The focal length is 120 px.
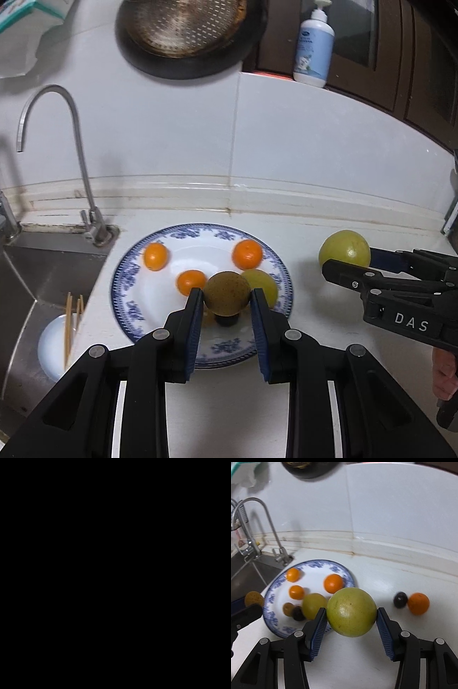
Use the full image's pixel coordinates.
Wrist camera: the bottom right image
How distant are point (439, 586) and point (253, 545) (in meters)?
0.726

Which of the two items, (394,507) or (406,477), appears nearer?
(406,477)

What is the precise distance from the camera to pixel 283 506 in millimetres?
362

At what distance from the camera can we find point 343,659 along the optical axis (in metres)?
0.158

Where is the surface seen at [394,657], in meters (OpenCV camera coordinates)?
(0.031, 0.051, 0.060)

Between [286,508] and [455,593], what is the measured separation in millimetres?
569

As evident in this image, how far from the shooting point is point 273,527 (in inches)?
12.44

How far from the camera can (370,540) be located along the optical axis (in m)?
0.314

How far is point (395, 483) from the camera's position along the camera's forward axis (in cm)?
19.1

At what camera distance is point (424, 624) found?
173mm

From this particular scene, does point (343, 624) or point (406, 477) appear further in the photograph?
point (406, 477)

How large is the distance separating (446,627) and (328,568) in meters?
0.297

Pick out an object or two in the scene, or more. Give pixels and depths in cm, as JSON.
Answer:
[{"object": "large yellow-green fruit", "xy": [351, 614], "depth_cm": 9.9}, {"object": "dark plum", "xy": [399, 600], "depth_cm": 19.8}, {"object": "plate", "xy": [277, 624], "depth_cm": 20.4}, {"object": "orange", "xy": [418, 603], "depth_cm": 17.6}, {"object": "small brown fruit", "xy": [287, 608], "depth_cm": 21.2}]

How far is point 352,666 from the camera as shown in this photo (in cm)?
14.8

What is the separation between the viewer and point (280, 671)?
0.468 feet

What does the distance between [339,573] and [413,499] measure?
0.237 m

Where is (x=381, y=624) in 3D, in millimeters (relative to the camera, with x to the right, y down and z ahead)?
(31, 41, 95)

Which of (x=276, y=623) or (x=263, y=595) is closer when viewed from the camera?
(x=276, y=623)
